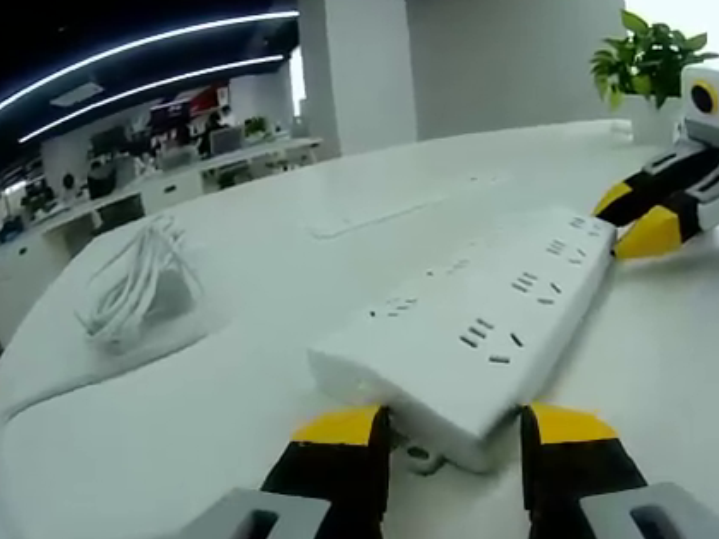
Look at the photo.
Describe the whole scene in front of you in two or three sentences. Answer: A white power strip lies across a white table, with my yellow-and-black gripper fingers at its near end and another yellow-and-black gripper at its far end. A bundled white cable sits to the left, and a green leafy plant in a white pot stands at the upper right. Behind the table is an office with desks and curved strip lights on a dark ceiling.
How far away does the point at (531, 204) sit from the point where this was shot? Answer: 35.6 cm.
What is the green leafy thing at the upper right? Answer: A potted plant
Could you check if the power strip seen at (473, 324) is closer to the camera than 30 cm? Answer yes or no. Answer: Yes.
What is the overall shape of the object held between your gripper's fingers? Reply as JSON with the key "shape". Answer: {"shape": "long rectangular block"}
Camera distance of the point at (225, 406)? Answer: 17.2 cm.
